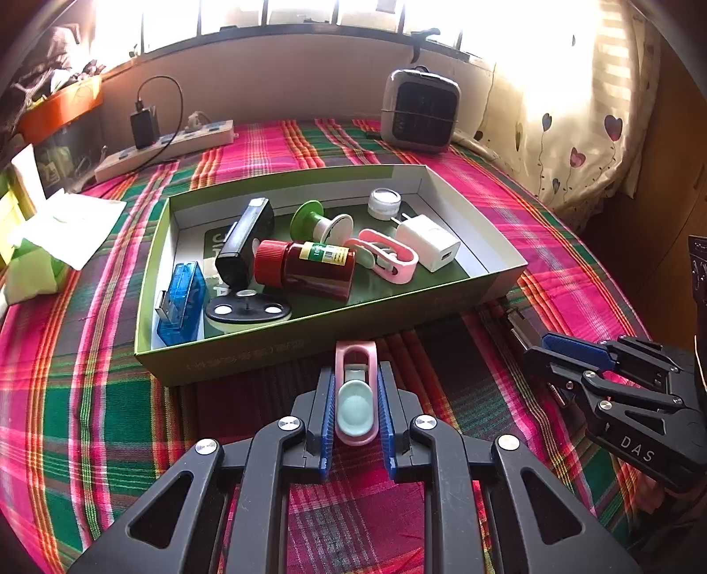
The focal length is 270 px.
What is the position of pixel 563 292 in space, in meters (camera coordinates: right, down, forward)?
(0.206, -0.008, 0.208)

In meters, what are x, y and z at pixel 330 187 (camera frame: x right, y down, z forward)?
(-0.020, -0.100, 0.228)

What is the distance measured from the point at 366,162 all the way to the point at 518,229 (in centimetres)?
20.8

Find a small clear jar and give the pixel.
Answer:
[384, 202]

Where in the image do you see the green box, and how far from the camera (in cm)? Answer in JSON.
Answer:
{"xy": [309, 336], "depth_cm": 12.6}

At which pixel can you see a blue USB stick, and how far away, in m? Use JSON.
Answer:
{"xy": [180, 304], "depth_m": 0.126}

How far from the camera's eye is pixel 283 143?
13.75 inches

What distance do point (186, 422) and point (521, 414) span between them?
7.43 inches

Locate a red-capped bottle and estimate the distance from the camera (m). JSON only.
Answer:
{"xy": [304, 267], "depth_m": 0.146}

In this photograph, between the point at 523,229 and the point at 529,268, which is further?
the point at 523,229

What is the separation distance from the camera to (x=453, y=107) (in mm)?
320

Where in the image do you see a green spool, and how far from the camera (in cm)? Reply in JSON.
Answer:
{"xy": [317, 223], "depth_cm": 17.7}

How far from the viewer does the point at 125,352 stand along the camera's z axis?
12.5 centimetres

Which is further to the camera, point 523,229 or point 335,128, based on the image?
point 335,128

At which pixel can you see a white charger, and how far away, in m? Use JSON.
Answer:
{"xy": [426, 243], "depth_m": 0.185}

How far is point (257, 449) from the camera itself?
0.210ft

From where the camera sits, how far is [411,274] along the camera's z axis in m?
0.18

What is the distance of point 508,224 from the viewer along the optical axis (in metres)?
0.27

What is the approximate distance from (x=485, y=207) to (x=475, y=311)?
17.7 cm

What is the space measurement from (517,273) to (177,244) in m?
0.26

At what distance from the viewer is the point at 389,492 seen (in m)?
0.10

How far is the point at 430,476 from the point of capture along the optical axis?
0.06 metres

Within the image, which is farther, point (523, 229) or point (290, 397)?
point (523, 229)
